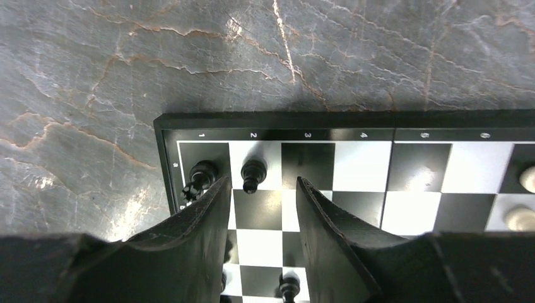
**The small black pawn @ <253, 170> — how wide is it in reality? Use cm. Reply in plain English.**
About 1.4 cm, judging by the image.

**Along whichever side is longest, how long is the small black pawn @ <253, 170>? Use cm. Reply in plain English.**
close to 2.0 cm

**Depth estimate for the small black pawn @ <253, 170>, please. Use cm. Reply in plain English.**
Somewhere near 16.2 cm.

